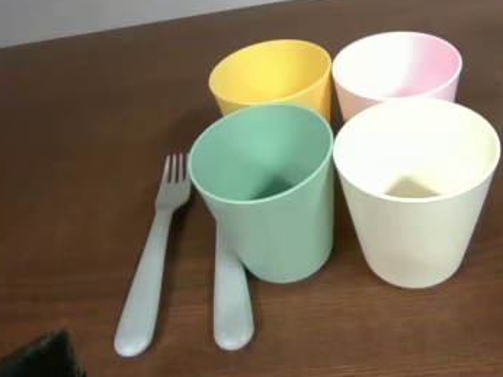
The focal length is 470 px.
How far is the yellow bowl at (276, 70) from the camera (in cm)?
31.5
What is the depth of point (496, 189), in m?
0.310
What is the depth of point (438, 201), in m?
0.200
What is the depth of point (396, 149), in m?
0.268
